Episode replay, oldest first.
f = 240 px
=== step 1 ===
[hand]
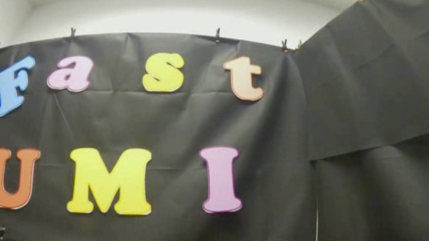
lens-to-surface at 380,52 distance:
67.8cm
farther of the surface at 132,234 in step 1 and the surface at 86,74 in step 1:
the surface at 86,74 in step 1
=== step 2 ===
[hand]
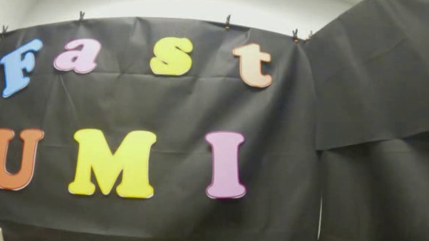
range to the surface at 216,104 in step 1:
107.6cm
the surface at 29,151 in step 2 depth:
78.1cm
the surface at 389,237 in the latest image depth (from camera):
52.2cm
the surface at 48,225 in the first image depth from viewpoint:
70.8cm
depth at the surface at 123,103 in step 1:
99.6cm
